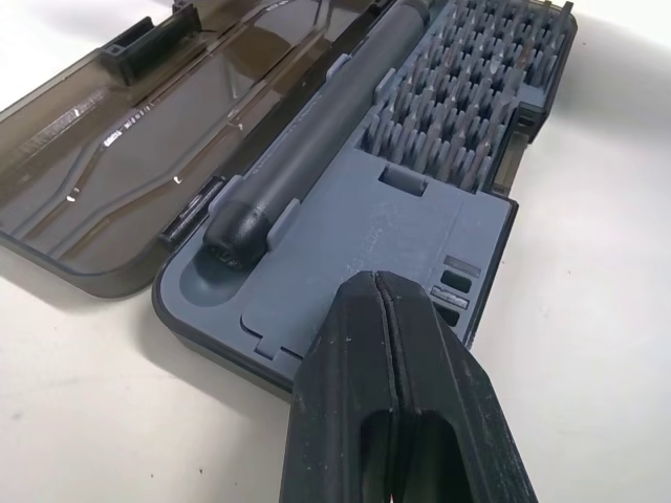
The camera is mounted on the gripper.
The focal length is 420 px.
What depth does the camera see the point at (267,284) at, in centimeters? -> 10.5
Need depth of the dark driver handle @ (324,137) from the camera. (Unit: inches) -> 5.0
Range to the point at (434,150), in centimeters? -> 13.3
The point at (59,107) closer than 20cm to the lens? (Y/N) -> Y
